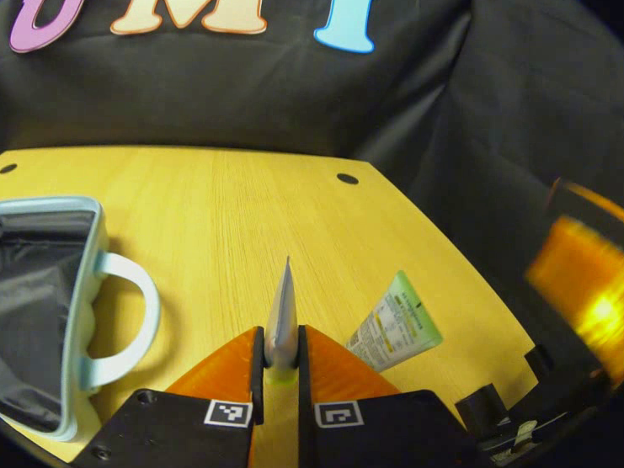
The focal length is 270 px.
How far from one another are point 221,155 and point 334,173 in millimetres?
273

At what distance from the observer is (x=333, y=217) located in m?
0.46

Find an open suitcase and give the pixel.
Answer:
[8, 309]

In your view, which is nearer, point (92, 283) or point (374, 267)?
point (92, 283)

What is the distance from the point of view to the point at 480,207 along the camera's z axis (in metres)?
0.73

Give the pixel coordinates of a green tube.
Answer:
[396, 321]

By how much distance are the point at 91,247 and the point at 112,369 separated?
0.12 metres

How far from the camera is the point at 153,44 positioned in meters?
0.35

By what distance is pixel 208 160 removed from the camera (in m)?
0.53

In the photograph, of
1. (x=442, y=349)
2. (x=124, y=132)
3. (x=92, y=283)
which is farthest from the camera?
(x=124, y=132)

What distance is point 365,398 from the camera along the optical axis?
0.08 m

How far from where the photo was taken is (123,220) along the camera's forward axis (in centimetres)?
31.8

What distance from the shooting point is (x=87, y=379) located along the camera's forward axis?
0.365 feet

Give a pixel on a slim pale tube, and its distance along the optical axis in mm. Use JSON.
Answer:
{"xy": [282, 317], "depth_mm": 112}

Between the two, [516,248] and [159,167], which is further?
[516,248]

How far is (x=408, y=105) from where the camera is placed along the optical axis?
0.67 meters

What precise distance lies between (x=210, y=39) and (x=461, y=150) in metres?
0.73

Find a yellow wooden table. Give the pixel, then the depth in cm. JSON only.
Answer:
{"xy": [253, 199], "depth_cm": 44.8}

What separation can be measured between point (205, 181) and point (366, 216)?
12.20 inches

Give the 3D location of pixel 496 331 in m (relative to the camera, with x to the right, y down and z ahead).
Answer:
(0.285, 0.170, 0.316)

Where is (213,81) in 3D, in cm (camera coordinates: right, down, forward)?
(-20.8, -38.0, 47.2)
